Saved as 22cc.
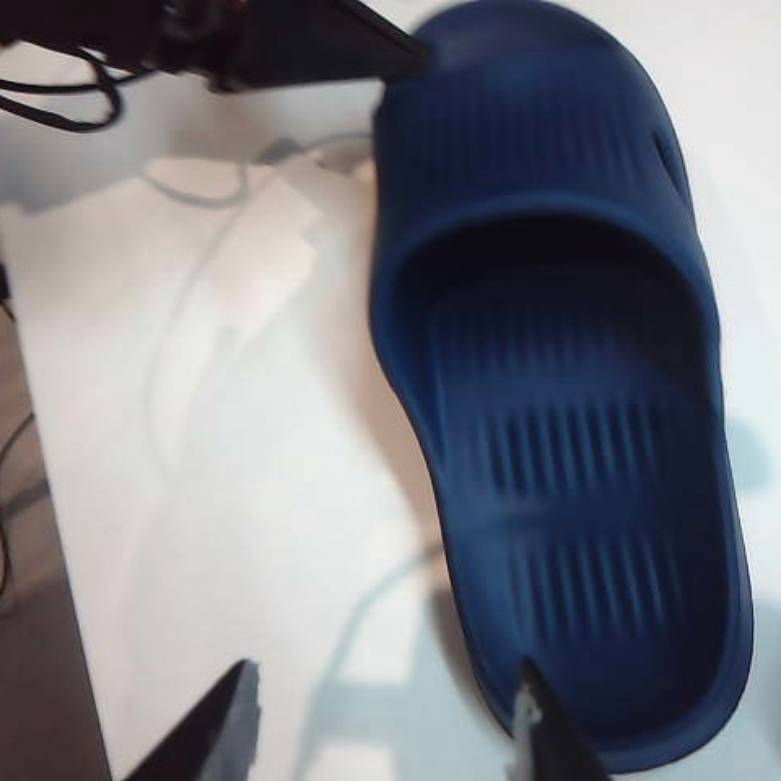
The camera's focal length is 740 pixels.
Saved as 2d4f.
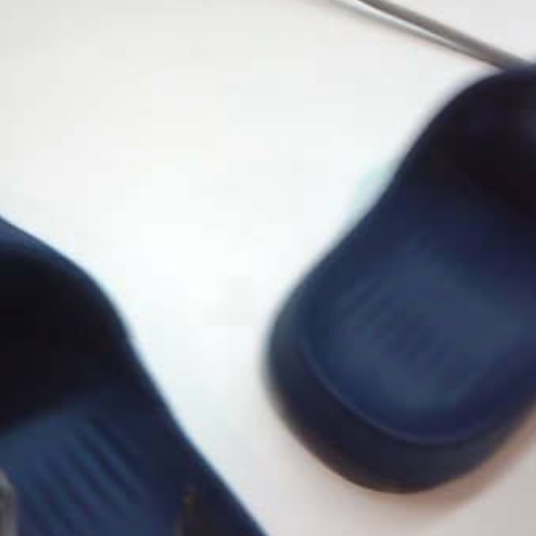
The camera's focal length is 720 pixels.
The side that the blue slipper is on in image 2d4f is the right.
